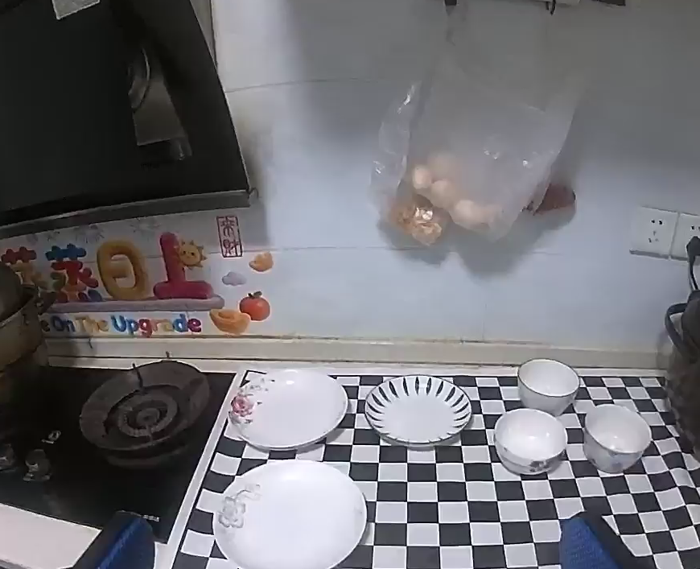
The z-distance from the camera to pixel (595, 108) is 71.0 centimeters.
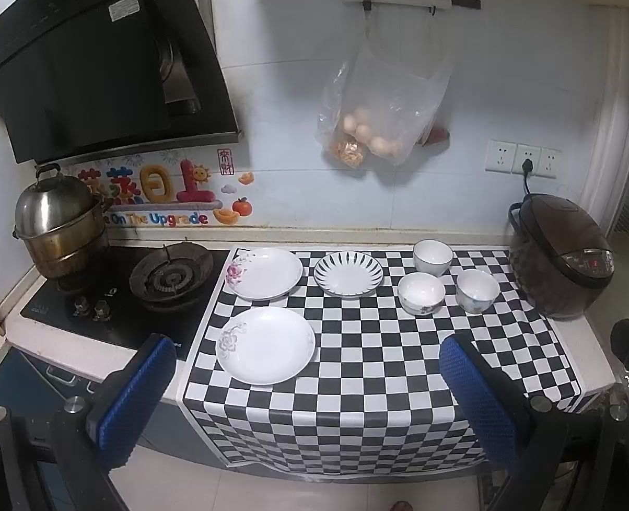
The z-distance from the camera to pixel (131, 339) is 68.3 centimeters.
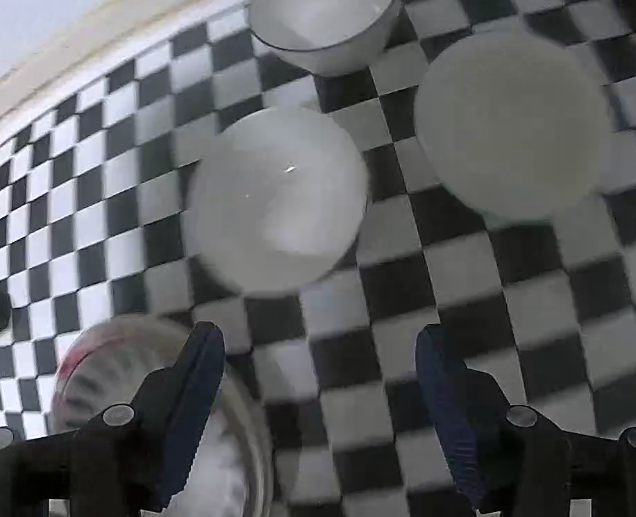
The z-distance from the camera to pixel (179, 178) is 34.2 centimeters.
